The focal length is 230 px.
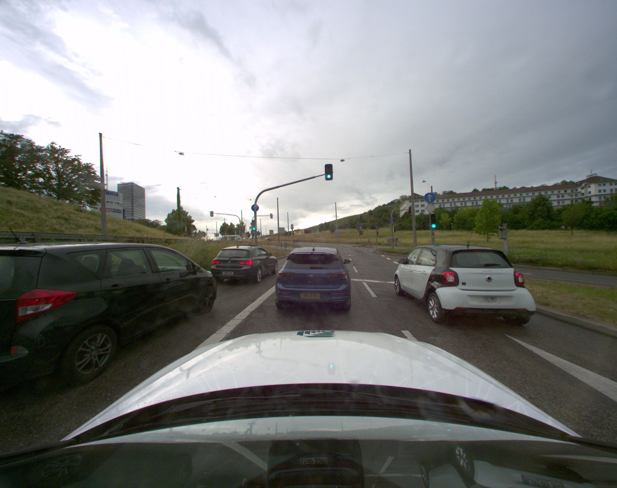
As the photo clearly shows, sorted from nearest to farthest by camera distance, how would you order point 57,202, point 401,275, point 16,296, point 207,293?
1. point 16,296
2. point 207,293
3. point 401,275
4. point 57,202

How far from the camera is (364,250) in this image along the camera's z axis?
3187 cm

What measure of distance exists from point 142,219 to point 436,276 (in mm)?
81206

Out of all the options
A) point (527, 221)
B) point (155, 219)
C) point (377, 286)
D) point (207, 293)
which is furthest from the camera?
point (527, 221)

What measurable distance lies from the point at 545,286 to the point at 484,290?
5970 mm

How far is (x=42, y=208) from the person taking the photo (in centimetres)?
2463

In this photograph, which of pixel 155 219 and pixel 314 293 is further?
pixel 155 219

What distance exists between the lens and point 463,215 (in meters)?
69.6

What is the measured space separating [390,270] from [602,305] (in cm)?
804

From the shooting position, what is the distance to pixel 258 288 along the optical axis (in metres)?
7.84

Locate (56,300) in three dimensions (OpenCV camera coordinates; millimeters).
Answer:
(-2662, 591, 2398)

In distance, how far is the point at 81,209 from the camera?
107 ft

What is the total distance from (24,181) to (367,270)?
4772 centimetres

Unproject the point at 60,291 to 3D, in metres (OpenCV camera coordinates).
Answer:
(-2.64, 0.51, 2.42)

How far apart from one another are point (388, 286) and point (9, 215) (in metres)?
29.9

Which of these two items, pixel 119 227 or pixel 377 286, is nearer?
pixel 377 286

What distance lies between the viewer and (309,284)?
4908 millimetres

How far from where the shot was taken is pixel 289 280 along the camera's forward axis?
16.2 ft

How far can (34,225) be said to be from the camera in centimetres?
1933

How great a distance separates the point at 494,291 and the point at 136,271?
6.02 metres

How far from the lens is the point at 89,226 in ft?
83.7

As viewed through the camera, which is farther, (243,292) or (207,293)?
(243,292)

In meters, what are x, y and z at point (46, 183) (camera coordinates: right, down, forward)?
(-41.01, -8.94, 35.52)
